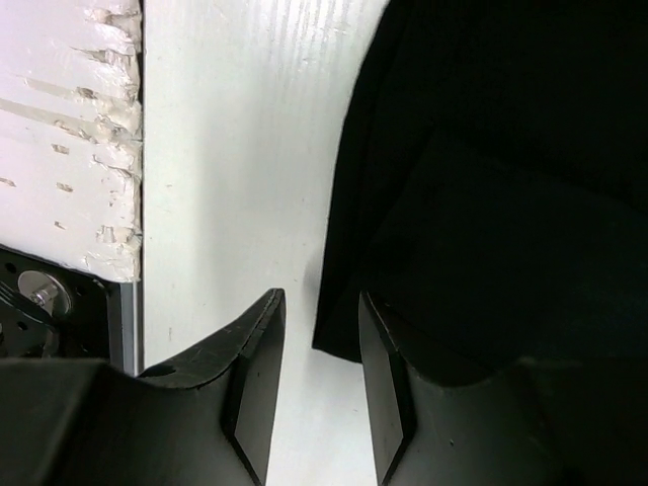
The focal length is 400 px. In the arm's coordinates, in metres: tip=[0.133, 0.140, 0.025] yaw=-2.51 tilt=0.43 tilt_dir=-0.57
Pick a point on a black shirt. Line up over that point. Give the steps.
Black shirt: at (506, 152)
Spot straight below the gripper: (329, 268)
Gap right in the image ≈ 0.062 m
Gap up in the image ≈ 0.050 m
Image right, in the arm's axes = (cos(yaw), sin(yaw)) = (cos(-2.51), sin(-2.51)) = (-0.807, -0.590)
Image up, in the arm's axes = (-sin(yaw), cos(yaw)) = (0.590, -0.807)
Move = gap right × image right + gap up × image up = 0.062 × (-0.807, -0.590) + 0.050 × (0.590, -0.807) = (-0.021, -0.077) m
New position = tip + move = (0.133, 0.140) + (-0.021, -0.077) = (0.112, 0.063) m
Distance to move = √((-0.021)² + (-0.077)²) = 0.080 m
Lined up before moving (within 0.02 m)? 0.080 ≥ 0.02, so no
